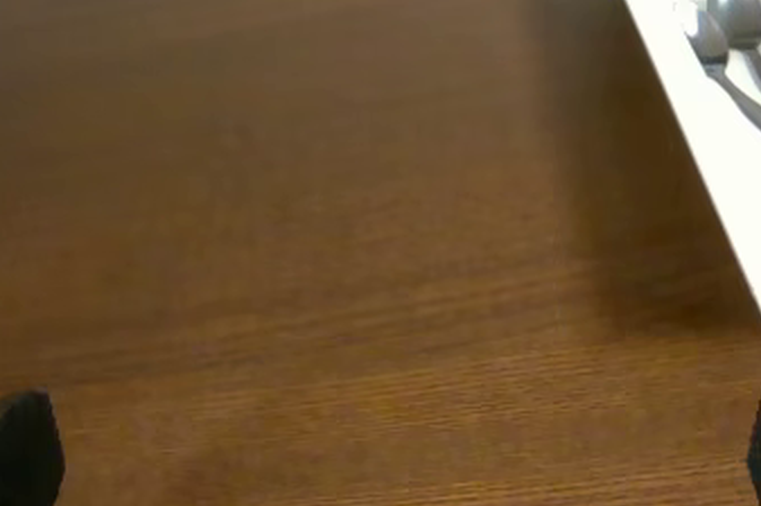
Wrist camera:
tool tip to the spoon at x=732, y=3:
0.34 meters.
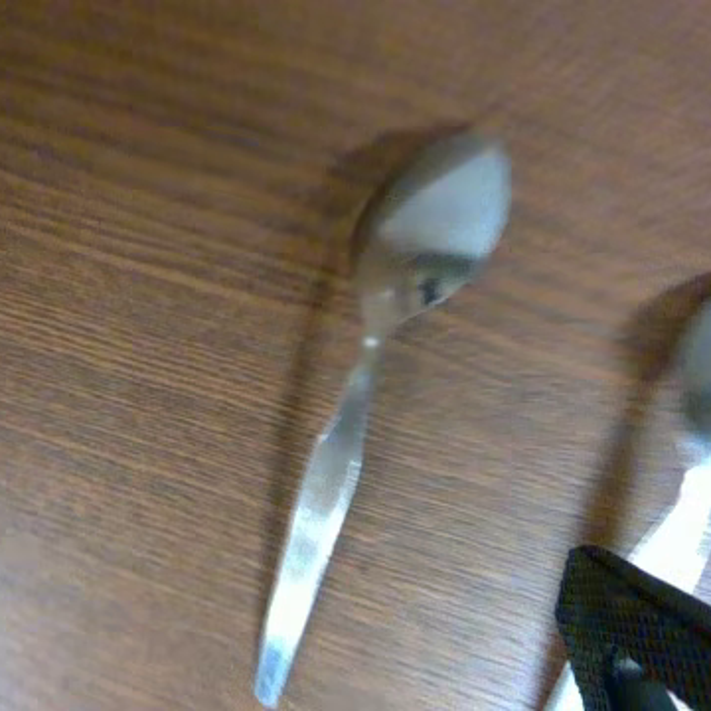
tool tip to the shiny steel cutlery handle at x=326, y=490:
0.06 meters.
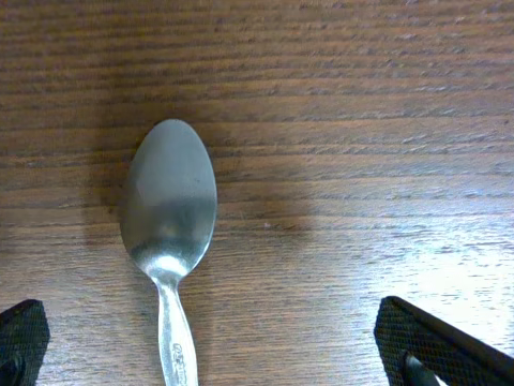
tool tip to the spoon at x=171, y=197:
0.03 meters.
